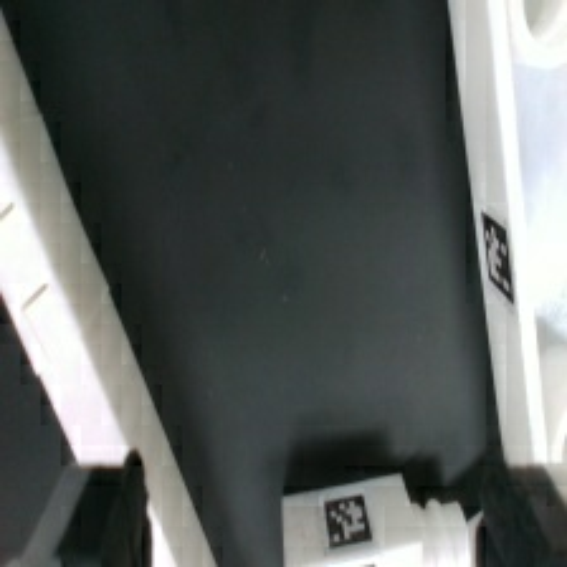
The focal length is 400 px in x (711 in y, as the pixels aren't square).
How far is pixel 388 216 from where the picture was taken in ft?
0.61

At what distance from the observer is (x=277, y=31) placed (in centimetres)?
16.9

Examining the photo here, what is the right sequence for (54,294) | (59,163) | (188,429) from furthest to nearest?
(188,429), (59,163), (54,294)

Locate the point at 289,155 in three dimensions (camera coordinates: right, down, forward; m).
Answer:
(0.001, -0.031, 0.178)

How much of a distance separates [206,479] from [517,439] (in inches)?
5.85

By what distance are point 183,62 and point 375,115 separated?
0.276 feet

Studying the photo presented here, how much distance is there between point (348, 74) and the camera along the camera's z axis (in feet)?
0.57

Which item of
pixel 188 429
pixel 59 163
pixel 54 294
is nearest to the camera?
pixel 54 294

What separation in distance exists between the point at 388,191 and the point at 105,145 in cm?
12.6

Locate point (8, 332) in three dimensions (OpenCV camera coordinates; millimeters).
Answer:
(-128, 14, 184)

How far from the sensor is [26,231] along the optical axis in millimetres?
147

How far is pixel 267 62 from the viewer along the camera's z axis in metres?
0.17

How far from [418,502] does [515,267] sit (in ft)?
0.30

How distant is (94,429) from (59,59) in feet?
0.28

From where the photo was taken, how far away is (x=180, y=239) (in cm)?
18.2

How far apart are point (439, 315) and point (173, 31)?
0.14 metres

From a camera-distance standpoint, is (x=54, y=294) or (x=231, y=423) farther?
(x=231, y=423)

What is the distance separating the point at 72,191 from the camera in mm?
175

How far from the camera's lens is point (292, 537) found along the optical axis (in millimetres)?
192

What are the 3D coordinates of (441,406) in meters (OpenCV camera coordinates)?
(0.079, 0.037, 0.205)

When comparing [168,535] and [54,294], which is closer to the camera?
[54,294]

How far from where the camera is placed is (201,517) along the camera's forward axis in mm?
207

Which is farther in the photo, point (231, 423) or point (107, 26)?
point (231, 423)
